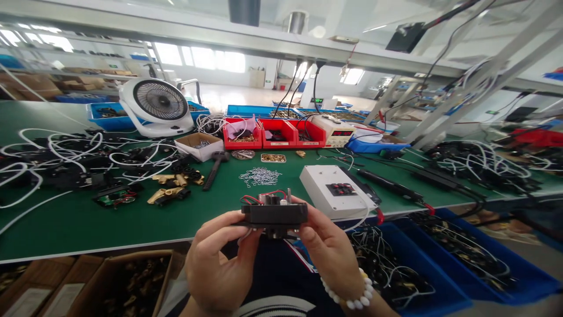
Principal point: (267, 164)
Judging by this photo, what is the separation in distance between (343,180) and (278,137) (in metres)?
0.44

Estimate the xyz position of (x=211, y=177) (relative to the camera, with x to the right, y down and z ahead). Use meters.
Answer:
(-0.179, 0.056, 0.441)

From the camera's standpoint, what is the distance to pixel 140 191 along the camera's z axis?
1.192ft

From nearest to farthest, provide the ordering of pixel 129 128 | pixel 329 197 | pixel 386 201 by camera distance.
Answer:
pixel 329 197
pixel 386 201
pixel 129 128

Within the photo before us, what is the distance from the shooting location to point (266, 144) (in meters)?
0.63

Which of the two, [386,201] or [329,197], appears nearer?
[329,197]

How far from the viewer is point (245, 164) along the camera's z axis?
1.798 feet

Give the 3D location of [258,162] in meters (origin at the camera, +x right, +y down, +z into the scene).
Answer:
(-0.040, -0.005, 0.562)

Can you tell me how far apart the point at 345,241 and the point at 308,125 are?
755mm

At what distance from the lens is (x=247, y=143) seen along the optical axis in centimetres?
60.9

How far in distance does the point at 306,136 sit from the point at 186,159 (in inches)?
23.98

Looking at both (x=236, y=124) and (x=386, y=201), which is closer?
(x=386, y=201)

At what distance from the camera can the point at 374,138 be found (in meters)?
0.68

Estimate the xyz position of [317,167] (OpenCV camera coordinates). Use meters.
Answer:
(0.160, 0.017, 0.454)

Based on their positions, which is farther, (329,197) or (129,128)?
(129,128)

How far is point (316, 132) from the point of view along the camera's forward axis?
718mm

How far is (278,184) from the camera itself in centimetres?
45.8

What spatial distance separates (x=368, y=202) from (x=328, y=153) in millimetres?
404

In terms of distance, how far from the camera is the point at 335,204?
0.33 meters

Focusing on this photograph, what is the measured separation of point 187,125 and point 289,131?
0.55 metres

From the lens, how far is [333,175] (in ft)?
1.39

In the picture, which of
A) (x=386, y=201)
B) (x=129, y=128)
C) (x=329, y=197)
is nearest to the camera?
(x=329, y=197)

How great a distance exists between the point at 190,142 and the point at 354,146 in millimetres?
789
